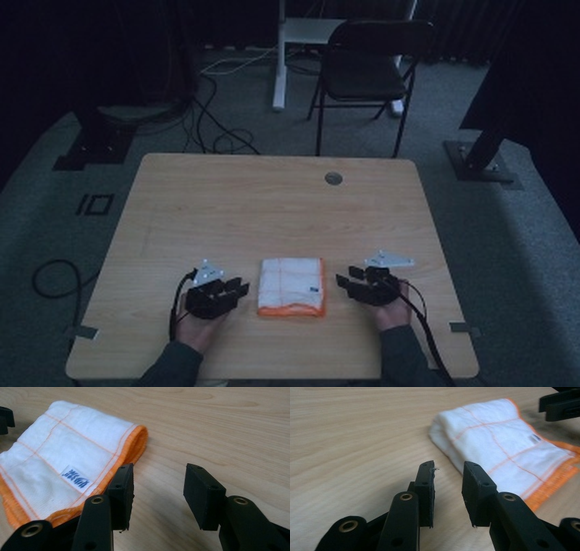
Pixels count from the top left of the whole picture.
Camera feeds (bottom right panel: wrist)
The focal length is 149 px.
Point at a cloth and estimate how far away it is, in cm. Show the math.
Location: (501, 441)
Edge pixels: (447, 410), (558, 487)
Size in pixels = √((558 − 447)² + (487 − 410)²) = 135 px
True size ≈ 13.0 cm
Distance = focal length × true size ÷ size in pixels = 149 × 13.0 ÷ 135 = 14.3 cm
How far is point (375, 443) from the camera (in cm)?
14.3
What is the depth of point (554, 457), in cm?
15.5
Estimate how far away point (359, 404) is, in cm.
16.9
